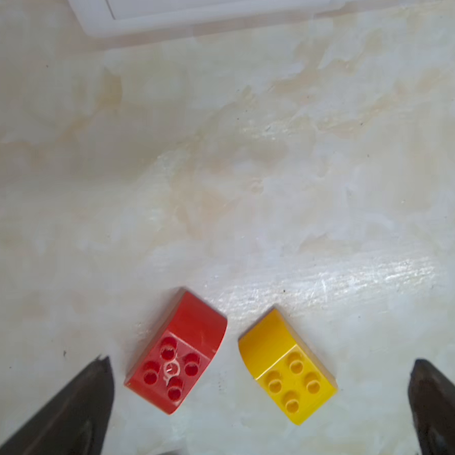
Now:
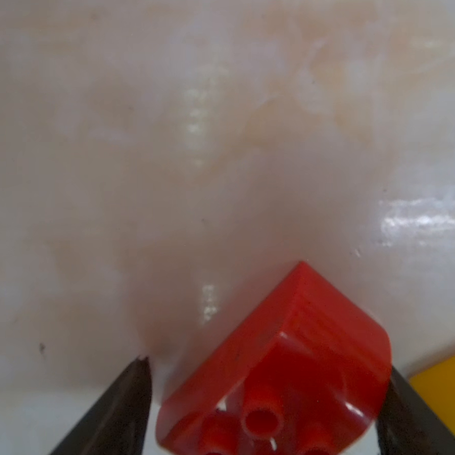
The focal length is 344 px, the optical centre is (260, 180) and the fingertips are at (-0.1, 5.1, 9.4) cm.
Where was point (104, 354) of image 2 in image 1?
[95, 351]
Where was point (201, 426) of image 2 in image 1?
[140, 368]
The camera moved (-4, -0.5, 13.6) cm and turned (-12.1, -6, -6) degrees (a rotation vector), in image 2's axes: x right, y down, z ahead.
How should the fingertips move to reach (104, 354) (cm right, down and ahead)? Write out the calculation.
Same point in image 1: (95, 351)
Lens distortion: small, but non-square pixels can throw off triangulation
Estimated depth ≈ 9.9 cm
Right of the camera ≈ -4.5 cm
Down from the camera ≈ 4.7 cm
Offset = (right, down, depth) - fingertips = (-4.5, 4.7, 9.9) - (-0.1, 5.1, 9.4) = (-4.4, -0.4, 0.5) cm
Would the fingertips close on that exact spot? maybe
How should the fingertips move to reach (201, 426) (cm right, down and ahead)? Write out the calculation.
Same point in image 1: (140, 368)
Lens distortion: small
Without the rotation = (140, 368) rotated by (12.1, 6, 6) degrees = (174, 268)
Disparity in y = 268 - 426 = -158 px
Pixels from centre = 268 - 180 = 88 px
Depth = (focal length · move down - pixels from centre · move ahead) / disparity = (344 · (-0.5) - 88 · 13.6) / (-158) = (-172 - 1196.8) / (-158) = -1368.8 / (-158) = 8.7 cm
Right of the camera ≈ -1.5 cm
Down from the camera ≈ 5.8 cm
Offset = (right, down, depth) - fingertips = (-1.5, 5.8, 8.7) - (-0.1, 5.1, 9.4) = (-1.4, 0.7, -0.7) cm
Would the fingertips close on that exact spot? yes
